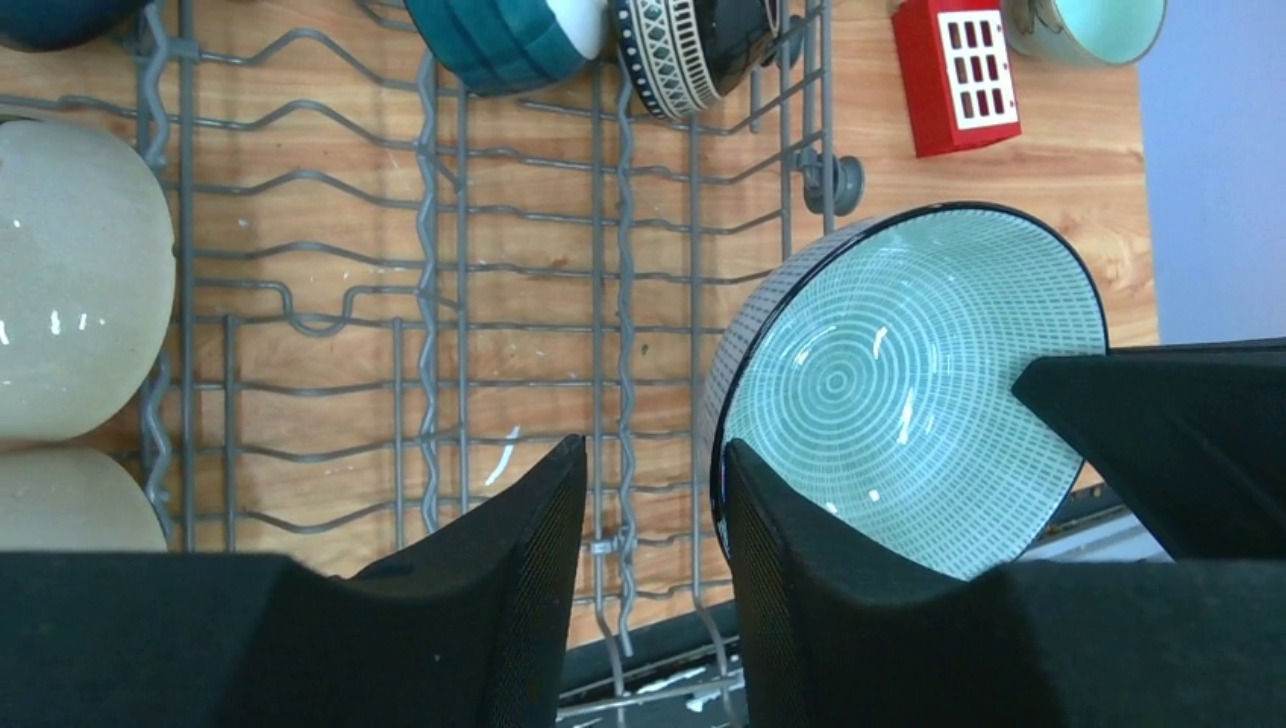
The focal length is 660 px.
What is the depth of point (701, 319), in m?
0.379
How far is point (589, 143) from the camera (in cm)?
35.4
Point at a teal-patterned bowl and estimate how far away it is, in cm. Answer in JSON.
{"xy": [886, 334], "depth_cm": 18.6}
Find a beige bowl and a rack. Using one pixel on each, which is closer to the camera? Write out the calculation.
Beige bowl: at (87, 228), depth ≈ 20.1 cm
Rack: at (560, 326), depth ≈ 34.3 cm
Depths: 20.1 < 34.3
Closer: beige bowl
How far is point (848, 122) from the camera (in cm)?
42.0
